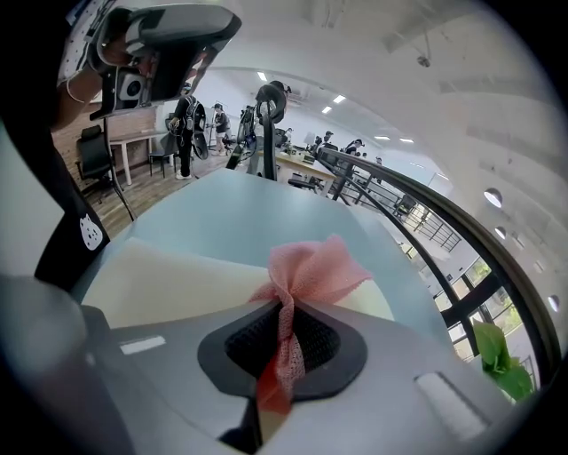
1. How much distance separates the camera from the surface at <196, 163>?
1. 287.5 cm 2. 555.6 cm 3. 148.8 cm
1.
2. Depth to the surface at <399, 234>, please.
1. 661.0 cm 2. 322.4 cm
2.
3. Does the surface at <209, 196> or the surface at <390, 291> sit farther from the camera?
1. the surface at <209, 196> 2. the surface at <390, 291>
1.
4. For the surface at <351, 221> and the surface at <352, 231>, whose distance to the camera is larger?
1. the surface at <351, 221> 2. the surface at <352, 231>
1.
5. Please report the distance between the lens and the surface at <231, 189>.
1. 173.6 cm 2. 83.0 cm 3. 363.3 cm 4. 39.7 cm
4.
